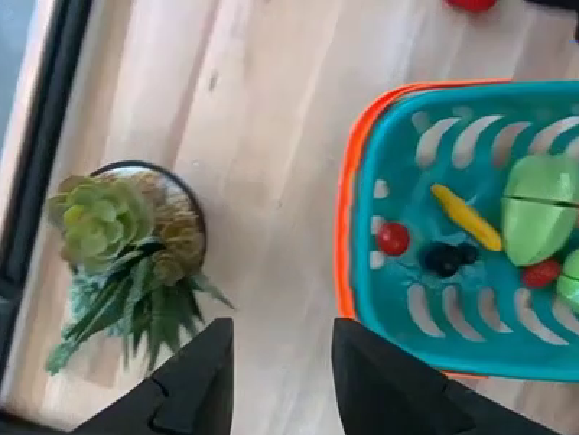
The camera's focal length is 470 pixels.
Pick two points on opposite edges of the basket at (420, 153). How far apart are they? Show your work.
Real size: about 16.1 cm
Edges: (520, 83), (520, 377)
Size in pixels = 377 - 83 = 294 px
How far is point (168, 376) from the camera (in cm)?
7.4
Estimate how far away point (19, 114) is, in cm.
36.2
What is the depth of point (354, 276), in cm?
27.7
